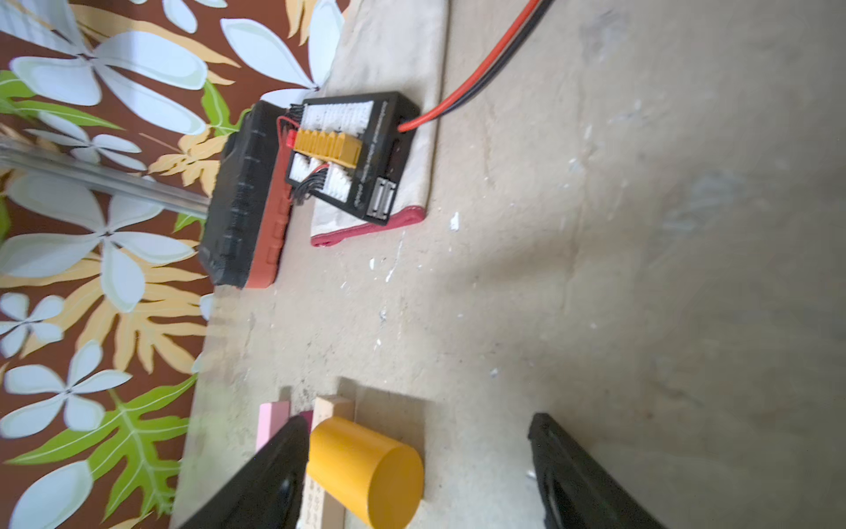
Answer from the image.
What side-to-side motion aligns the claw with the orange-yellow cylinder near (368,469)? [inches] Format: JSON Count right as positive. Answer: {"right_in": -0.8}
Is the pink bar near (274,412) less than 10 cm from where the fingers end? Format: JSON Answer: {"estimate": false}
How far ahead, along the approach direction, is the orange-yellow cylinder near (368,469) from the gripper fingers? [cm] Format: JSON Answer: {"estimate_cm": 1.0}
